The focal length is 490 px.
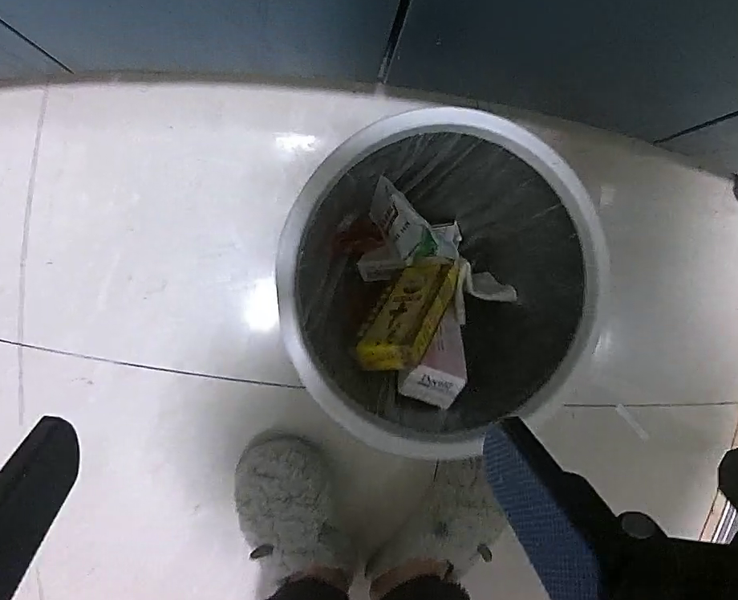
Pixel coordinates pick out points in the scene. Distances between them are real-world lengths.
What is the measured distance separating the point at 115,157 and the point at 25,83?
0.663ft

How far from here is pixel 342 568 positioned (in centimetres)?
54.2

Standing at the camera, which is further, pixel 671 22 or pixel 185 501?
pixel 185 501

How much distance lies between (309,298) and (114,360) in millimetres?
354

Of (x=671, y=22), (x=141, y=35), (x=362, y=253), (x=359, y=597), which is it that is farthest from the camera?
(x=359, y=597)

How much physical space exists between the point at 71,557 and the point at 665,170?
41.96 inches

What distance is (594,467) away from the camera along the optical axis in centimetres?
65.4

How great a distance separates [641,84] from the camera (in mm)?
358

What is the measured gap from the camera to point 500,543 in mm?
646

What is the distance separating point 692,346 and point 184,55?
79.9 centimetres

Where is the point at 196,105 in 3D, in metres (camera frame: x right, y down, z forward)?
(-0.208, -0.243, 0.554)

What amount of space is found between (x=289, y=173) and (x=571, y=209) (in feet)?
1.135

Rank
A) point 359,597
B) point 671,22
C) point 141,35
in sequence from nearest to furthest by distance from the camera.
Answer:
point 671,22 → point 141,35 → point 359,597

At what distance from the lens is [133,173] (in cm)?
55.2

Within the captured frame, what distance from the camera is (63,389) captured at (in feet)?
1.841

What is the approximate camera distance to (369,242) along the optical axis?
1.667 feet

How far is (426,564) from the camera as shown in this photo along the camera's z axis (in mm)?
545

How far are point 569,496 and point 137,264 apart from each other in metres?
0.580

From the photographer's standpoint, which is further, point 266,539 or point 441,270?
point 266,539

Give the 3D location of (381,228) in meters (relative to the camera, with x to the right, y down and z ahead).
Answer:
(0.013, -0.070, 0.485)

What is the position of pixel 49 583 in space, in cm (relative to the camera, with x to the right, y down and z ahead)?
(-48.8, 47.4, 57.7)

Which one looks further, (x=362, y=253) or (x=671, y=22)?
(x=362, y=253)

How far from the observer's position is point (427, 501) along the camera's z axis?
59.9cm
